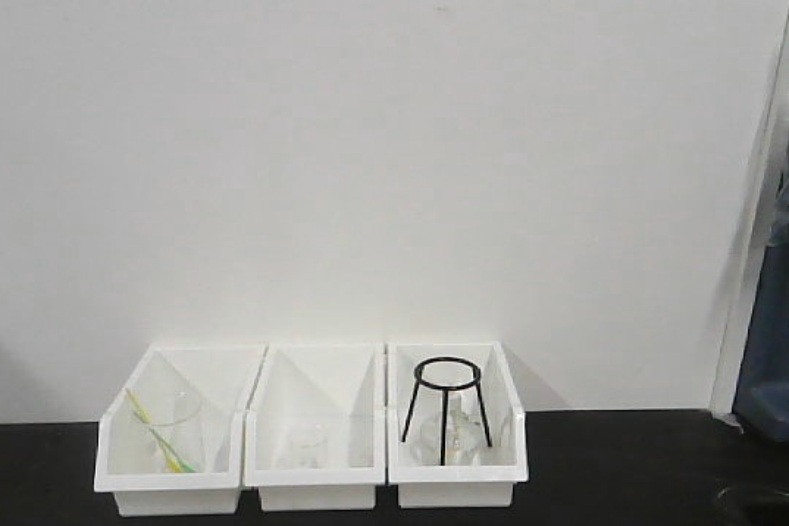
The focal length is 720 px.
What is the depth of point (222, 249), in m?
0.917
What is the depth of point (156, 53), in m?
0.829
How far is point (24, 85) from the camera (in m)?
0.835
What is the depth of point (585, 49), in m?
0.841
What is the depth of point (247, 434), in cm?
80.2
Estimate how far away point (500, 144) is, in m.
0.879
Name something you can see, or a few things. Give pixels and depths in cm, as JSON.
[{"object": "glass conical flask", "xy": [463, 445], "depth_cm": 91.6}, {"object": "black wire tripod stand", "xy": [475, 382], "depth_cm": 98.7}, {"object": "small glass beaker", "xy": [309, 441], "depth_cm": 94.6}, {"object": "glass beaker with yellow rod", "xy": [174, 423], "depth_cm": 98.1}]
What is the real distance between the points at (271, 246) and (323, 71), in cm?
22.1
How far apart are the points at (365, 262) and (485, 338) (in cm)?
19.3
